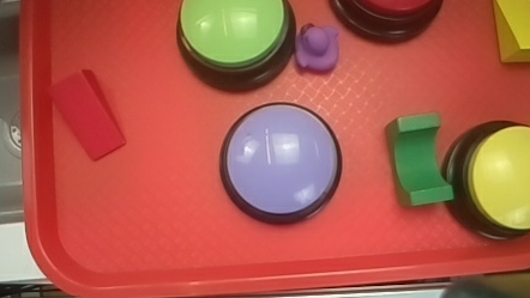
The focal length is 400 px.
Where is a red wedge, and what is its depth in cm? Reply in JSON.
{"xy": [88, 114], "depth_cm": 29.9}
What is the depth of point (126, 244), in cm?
30.2
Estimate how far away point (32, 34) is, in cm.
29.5
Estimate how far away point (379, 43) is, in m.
0.31
